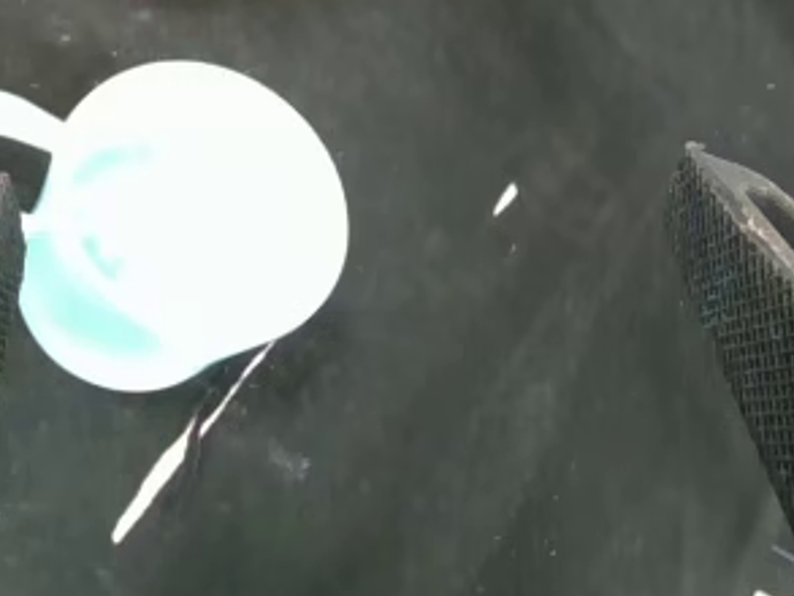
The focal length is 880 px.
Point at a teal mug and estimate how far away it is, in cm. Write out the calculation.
Position in the image: (177, 226)
Edges: (94, 87), (219, 360)
Apparent span = √((219 - 94)² + (360 - 87)²) = 300 px
Actual span ≈ 7.6 cm
Depth = focal length · actual span / apparent span = 880 · 7.6 / 300 = 22.3 cm
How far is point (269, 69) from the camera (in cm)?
36.7
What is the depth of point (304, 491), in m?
0.308
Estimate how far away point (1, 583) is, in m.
0.258
